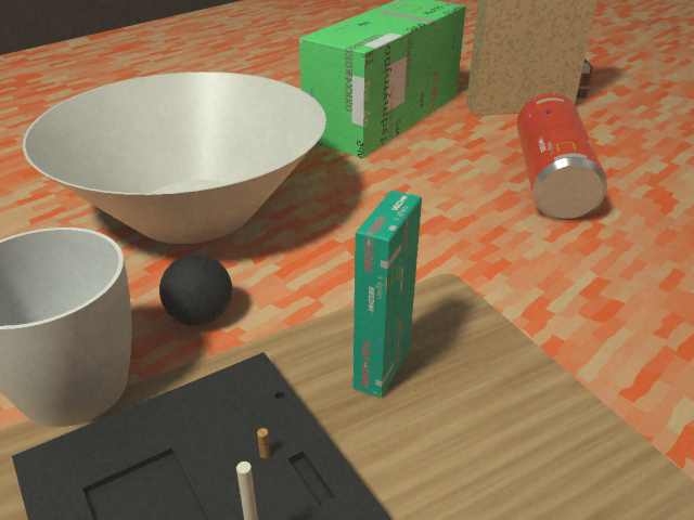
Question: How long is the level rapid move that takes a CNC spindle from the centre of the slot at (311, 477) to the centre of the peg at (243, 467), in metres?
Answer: 0.041m.

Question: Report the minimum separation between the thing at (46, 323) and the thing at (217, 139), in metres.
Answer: 0.046m.

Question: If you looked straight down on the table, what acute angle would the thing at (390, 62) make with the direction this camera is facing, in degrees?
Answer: 35°.

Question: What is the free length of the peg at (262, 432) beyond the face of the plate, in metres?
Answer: 0.015m.

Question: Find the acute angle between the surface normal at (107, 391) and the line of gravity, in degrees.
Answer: 75°.

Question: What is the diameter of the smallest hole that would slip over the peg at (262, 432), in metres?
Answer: 0.005m.

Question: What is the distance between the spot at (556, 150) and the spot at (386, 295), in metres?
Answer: 0.244m.

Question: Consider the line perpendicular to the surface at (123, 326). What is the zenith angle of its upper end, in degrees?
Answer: 83°.

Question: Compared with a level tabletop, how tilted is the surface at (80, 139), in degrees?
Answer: 52°.

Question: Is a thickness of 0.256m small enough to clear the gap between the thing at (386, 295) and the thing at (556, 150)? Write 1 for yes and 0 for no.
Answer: 0

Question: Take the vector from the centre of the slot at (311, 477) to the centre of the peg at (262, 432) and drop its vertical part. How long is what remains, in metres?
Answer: 0.025m.

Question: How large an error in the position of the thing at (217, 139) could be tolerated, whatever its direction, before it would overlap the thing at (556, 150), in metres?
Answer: 0.160m.

